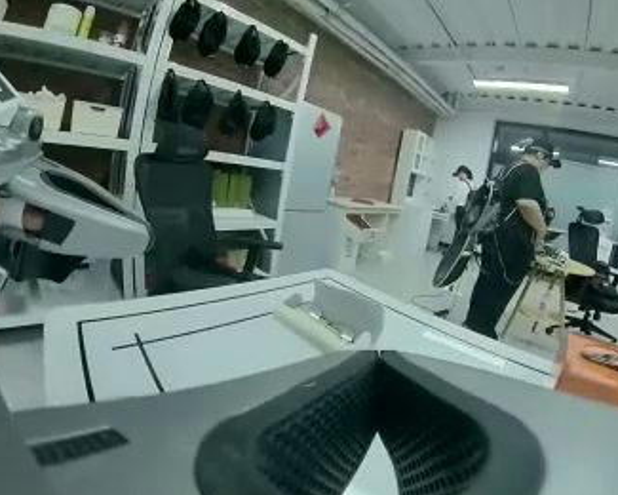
Query: Give me the depth of point (598, 105).
Result: The depth is 8.5 feet.
Query: What's the distance to point (598, 158) from the camera position?
Result: It's roughly 9.3 feet from the lens.
Query: Give the depth of point (556, 374) relative to the camera.
Result: Around 1.1 feet.
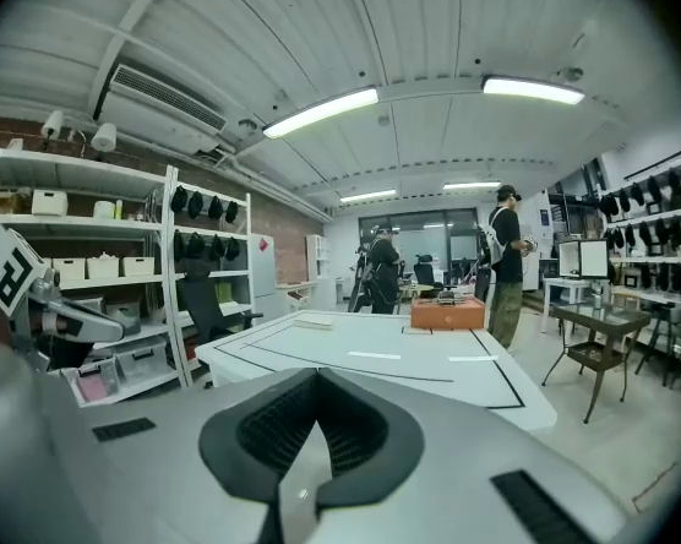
Query: Give me the depth of point (447, 200).
Result: The depth is 15.1 feet.
Query: What's the distance to point (283, 241) from the camera position?
Result: It's roughly 12.8 feet from the lens.
Query: Give the depth of point (344, 264) relative to the camera.
Result: Around 18.1 feet.
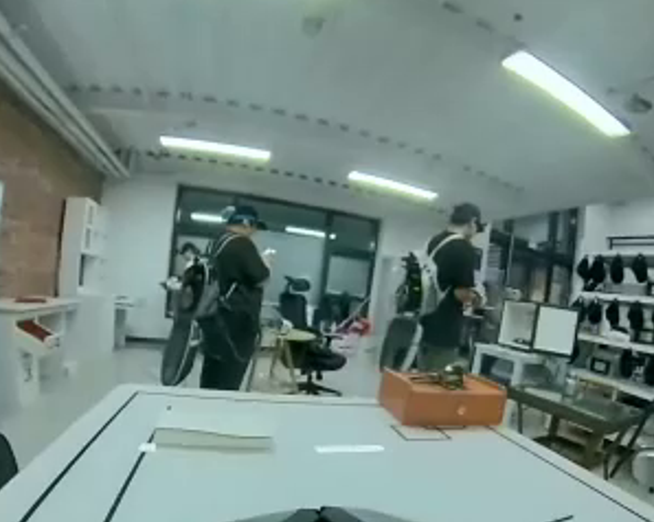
Query: Give me the depth of point (604, 376).
Result: The depth is 8.6 feet.
Query: What's the distance to point (374, 501) from the camera position?
Result: It's roughly 1.0 feet from the lens.
Query: Give the depth of point (558, 77) relative to the camera.
Result: Around 5.9 feet.
